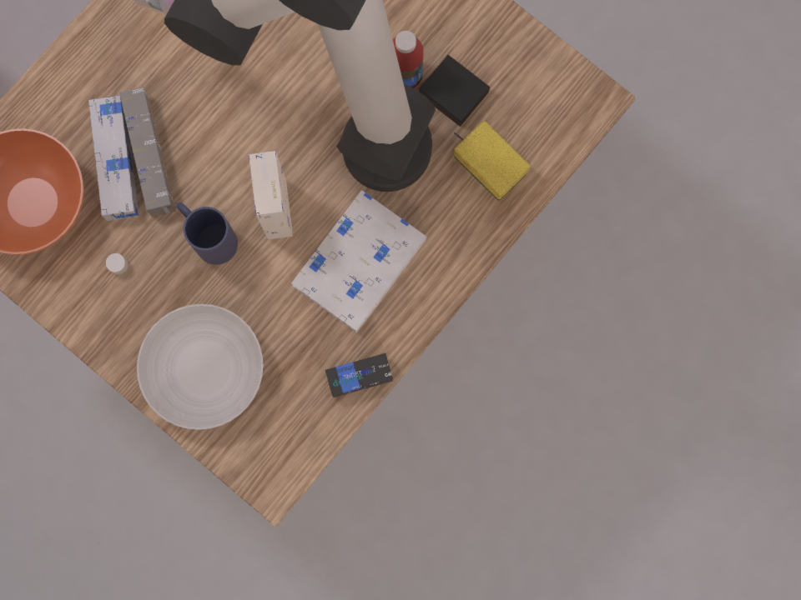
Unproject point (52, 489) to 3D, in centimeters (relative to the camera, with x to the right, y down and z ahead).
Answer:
(-72.4, 39.5, 267.1)

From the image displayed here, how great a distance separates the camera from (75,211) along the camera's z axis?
194.9cm

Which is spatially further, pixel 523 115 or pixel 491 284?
pixel 491 284

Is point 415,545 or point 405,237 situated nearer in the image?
point 405,237

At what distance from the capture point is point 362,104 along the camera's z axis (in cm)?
167.7

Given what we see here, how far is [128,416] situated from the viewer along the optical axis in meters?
2.695

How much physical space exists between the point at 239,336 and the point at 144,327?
14.8cm

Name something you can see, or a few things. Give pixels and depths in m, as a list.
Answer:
- book [359,261]: 1.945 m
- bowl [199,367]: 1.939 m

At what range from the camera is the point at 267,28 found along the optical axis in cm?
202.7

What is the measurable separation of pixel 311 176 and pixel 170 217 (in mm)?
226

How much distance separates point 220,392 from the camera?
1.933 m

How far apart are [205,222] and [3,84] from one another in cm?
109.3

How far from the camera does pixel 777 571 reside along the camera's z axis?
8.675 feet

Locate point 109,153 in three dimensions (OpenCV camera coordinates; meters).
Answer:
(-0.443, -0.223, 1.956)

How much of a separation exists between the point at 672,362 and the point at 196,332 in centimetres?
117.5

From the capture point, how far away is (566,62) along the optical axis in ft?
6.622

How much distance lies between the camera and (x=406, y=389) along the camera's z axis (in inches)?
106.43

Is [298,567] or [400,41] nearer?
[400,41]
